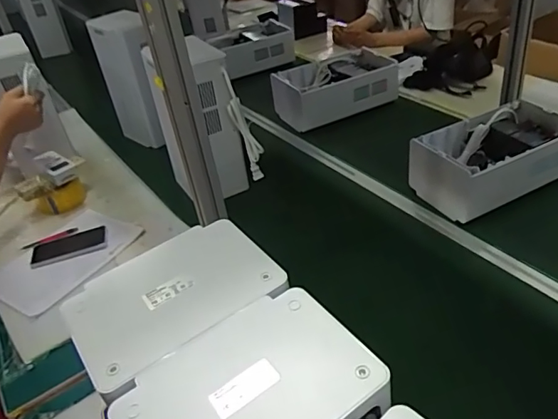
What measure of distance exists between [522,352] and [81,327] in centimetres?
74.4

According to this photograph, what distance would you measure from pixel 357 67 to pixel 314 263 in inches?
30.35

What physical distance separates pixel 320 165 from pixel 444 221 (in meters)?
0.357

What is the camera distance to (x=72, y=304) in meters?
0.506

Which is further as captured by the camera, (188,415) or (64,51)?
(64,51)

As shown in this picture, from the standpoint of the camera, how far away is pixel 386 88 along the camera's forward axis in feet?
4.971

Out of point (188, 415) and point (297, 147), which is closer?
point (188, 415)

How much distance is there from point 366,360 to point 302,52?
74.30 inches

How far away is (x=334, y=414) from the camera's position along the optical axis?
0.371 metres

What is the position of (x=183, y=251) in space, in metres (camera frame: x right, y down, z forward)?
(-0.101, 0.045, 0.542)

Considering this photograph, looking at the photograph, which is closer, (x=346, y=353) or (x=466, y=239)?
(x=346, y=353)

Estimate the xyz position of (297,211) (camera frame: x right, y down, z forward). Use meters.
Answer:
(0.046, 0.006, 1.184)

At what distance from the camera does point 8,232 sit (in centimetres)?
126.1

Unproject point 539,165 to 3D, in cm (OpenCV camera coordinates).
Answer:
(58.0, -9.8, 106.9)

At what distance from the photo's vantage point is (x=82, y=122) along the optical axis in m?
1.709

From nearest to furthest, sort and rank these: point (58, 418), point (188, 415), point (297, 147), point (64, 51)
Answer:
point (188, 415), point (58, 418), point (297, 147), point (64, 51)

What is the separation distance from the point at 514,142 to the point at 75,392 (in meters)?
1.031

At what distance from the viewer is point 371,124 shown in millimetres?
1512

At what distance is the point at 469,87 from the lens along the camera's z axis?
156.7 centimetres

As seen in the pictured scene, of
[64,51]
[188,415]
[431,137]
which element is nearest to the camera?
[188,415]

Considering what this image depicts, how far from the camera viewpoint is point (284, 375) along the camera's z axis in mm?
401

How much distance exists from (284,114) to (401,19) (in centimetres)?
94.5

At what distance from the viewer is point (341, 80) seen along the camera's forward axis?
4.899 ft
